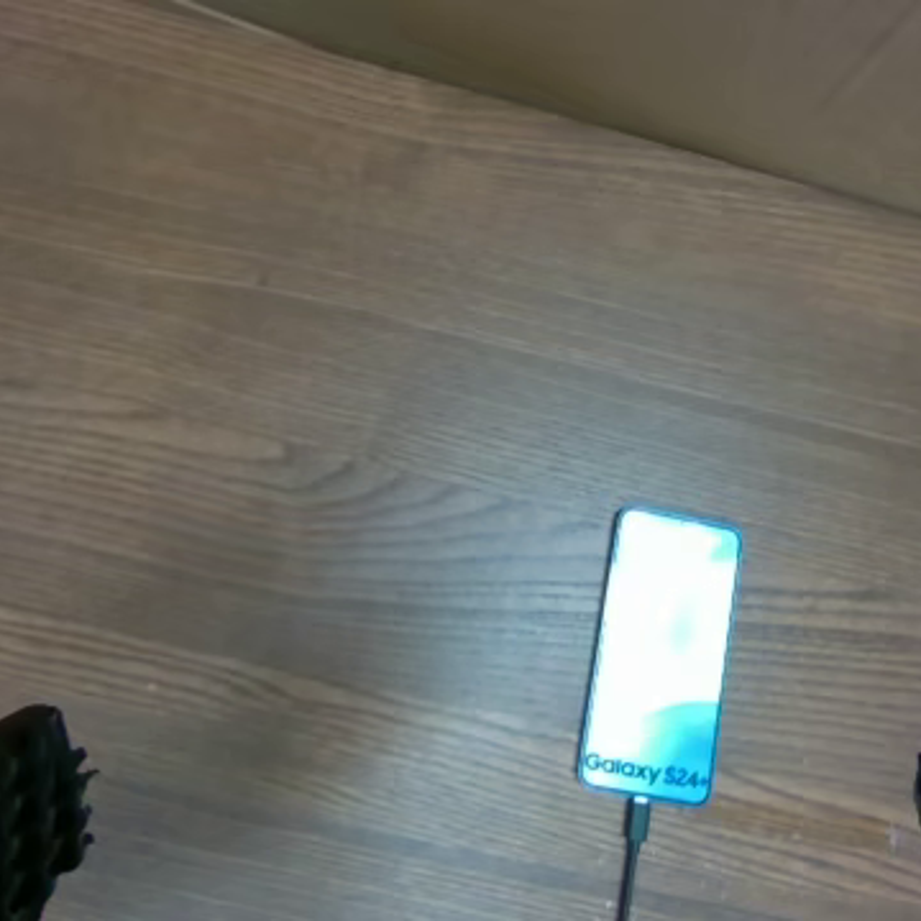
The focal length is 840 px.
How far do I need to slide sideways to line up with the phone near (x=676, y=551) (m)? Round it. right: 0.12
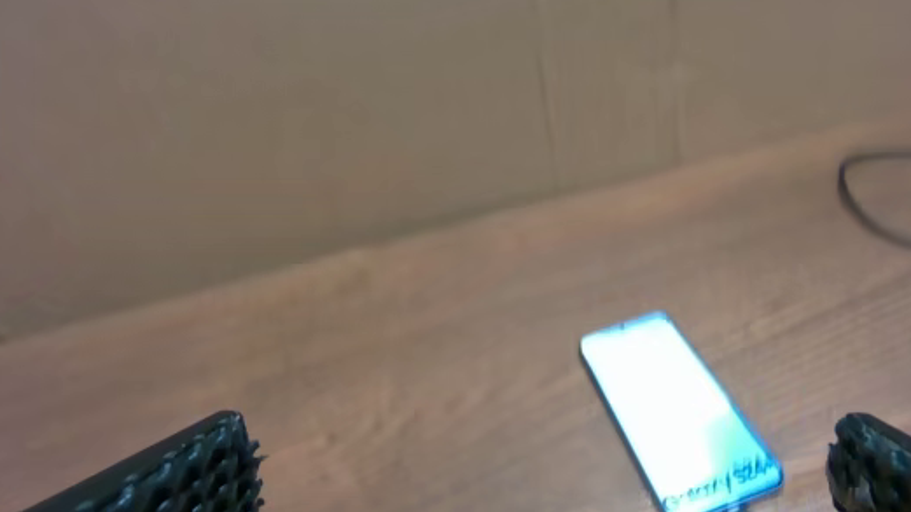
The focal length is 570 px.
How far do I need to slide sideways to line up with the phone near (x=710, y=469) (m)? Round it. right: 0.11
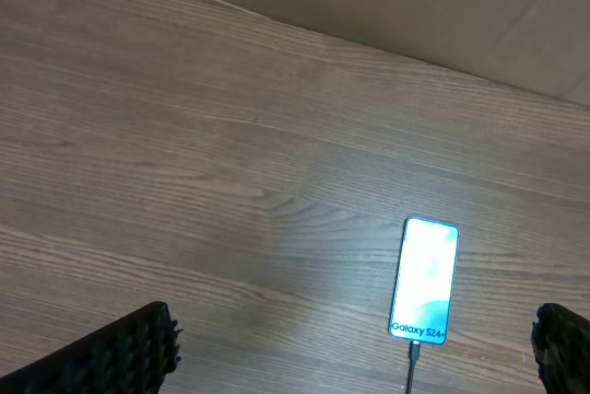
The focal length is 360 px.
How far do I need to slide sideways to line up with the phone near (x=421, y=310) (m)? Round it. right: 0.10
